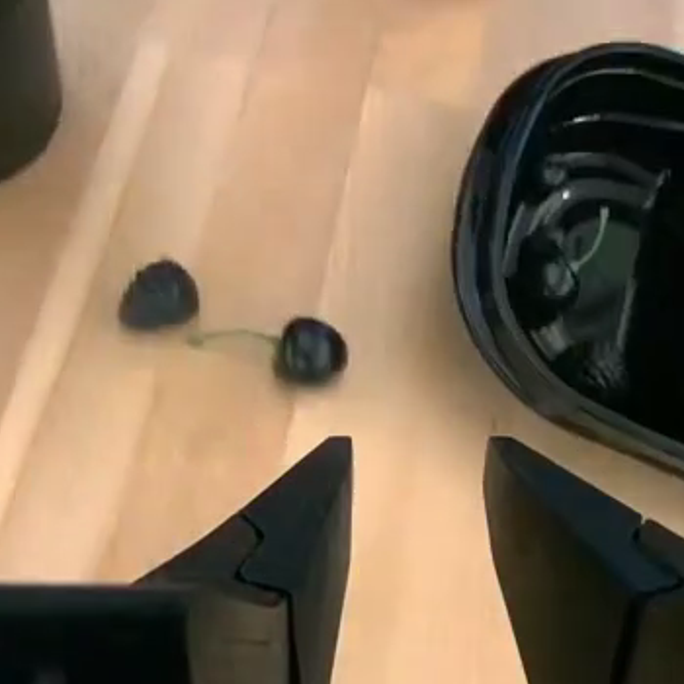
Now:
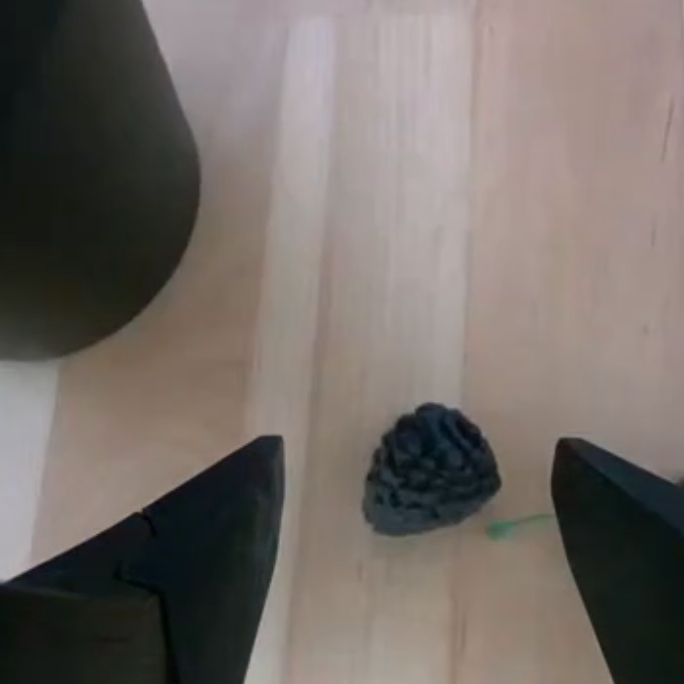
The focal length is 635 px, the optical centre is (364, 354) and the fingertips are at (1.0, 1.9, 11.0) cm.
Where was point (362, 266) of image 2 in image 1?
[150, 188]
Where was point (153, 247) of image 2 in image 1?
[22, 140]
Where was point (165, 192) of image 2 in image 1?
[39, 109]
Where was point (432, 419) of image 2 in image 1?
[167, 266]
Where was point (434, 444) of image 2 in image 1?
[167, 284]
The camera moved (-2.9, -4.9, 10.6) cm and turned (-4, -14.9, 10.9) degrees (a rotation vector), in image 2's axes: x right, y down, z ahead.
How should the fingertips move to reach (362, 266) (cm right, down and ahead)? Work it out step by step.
Same point in image 1: (150, 188)
Lens distortion: small
Corrected for the turn = (150, 188) rotated by (4, 14.9, -10.9) degrees = (290, 178)
Parallax in y = 178 - 266 = -88 px
Pixels from centre = 178 - 354 = -176 px
Depth = (focal length × move down - pixels from centre × move ahead) / parallax = (635 × (-4.9) - (-176) × 10.6) / (-88) = (-3111.5 - (-1865.6)) / (-88) = -1245.9 / (-88) = 14.2 cm
Right of the camera = (x - centre x) × depth / focal length = (362 - 364) × 14.2 / 635 = 0.0 cm
Down from the camera = (y - centre y) × depth / focal length = (266 - 354) × 14.2 / 635 = -2.0 cm
Offset = (right, down, depth) - fingertips = (0.0, -2.0, 14.2) - (1.0, 1.9, 11.0) = (-1.0, -3.9, 3.2) cm
Is that point where the fingertips would close? no
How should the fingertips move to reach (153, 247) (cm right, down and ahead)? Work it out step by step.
Same point in image 1: (22, 140)
Lens distortion: small
Corrected for the turn = (22, 140) rotated by (4, 14.9, -10.9) degrees = (173, 163)
Parallax in y = 163 - 247 = -84 px
Pixels from centre = 163 - 354 = -191 px
Depth = (focal length × move down - pixels from centre × move ahead) / parallax = (635 × (-4.9) - (-191) × 10.6) / (-84) = (-3111.5 - (-2024.6)) / (-84) = -1086.9 / (-84) = 12.9 cm
Right of the camera = (x - centre x) × depth / focal length = (153 - 364) × 12.9 / 635 = -4.3 cm
Down from the camera = (y - centre y) × depth / focal length = (247 - 354) × 12.9 / 635 = -2.2 cm
Offset = (right, down, depth) - fingertips = (-4.3, -2.2, 12.9) - (1.0, 1.9, 11.0) = (-5.3, -4.1, 1.9) cm
Is that point where the fingertips would close? no
